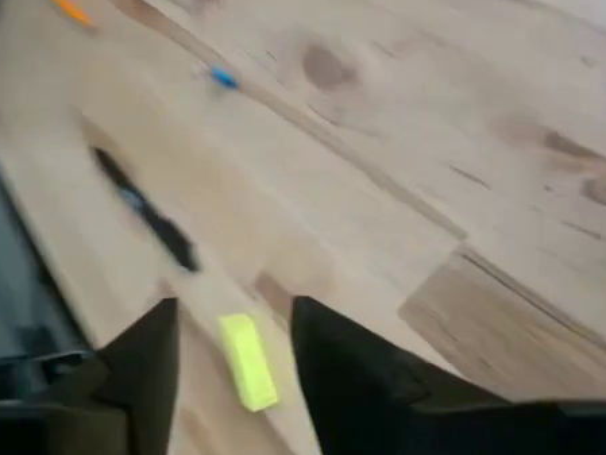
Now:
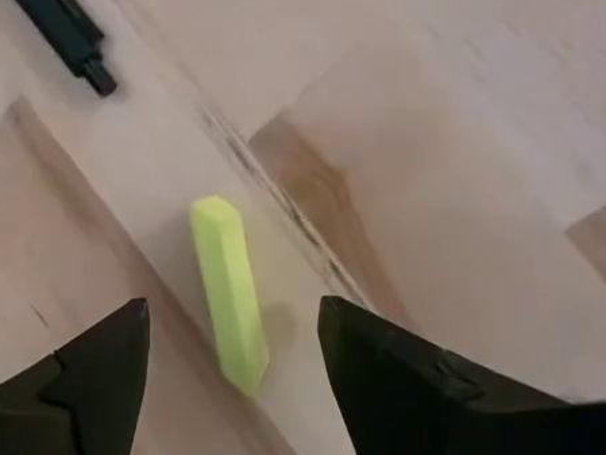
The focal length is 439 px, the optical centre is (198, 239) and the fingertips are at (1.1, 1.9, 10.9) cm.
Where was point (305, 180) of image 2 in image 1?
[279, 301]
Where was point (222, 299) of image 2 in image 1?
[237, 361]
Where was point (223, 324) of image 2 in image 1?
[239, 374]
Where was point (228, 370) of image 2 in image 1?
[243, 398]
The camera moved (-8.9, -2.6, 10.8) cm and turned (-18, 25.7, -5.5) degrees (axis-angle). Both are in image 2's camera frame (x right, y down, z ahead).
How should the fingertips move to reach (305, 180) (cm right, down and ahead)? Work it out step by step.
Same point in image 1: (279, 301)
Lens distortion: small
Without the rotation = (279, 301) rotated by (18, -25.7, 5.5) degrees = (77, 157)
Parallax in x = 77 - 305 = -228 px
Pixels from centre = 77 - 198 = -121 px
Depth = (focal length * move right - pixels from centre * move ahead) / parallax = (439 * (-8.9) - (-121) * 10.8) / (-228) = (-3907.1 - (-1306.8)) / (-228) = -2600.3 / (-228) = 11.4 cm
Right of the camera = (x - centre x) * depth / focal length = (305 - 198) * 11.4 / 439 = 2.8 cm
Down from the camera = (y - centre y) * depth / focal length = (180 - 239) * 11.4 / 439 = -1.5 cm
From the fingertips = (right, down, depth) - fingertips = (2.8, -1.5, 11.4) - (1.1, 1.9, 10.9) = (1.7, -3.4, 0.5) cm
Between the fingers? no
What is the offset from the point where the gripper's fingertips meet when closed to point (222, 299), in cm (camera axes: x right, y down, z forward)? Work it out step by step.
Same point in image 1: (237, 361)
Lens distortion: small
Without the rotation = (237, 361) rotated by (18, -25.7, 5.5) degrees = (28, 215)
Parallax in x = 28 - 222 = -194 px
Pixels from centre = 28 - 198 = -170 px
Depth = (focal length * move right - pixels from centre * move ahead) / parallax = (439 * (-8.9) - (-170) * 10.8) / (-194) = (-3907.1 - (-1836)) / (-194) = -2071.1 / (-194) = 10.7 cm
Right of the camera = (x - centre x) * depth / focal length = (222 - 198) * 10.7 / 439 = 0.6 cm
Down from the camera = (y - centre y) * depth / focal length = (299 - 239) * 10.7 / 439 = 1.5 cm
From the fingertips = (right, down, depth) - fingertips = (0.6, 1.5, 10.7) - (1.1, 1.9, 10.9) = (-0.5, -0.4, -0.2) cm
Between the fingers? yes
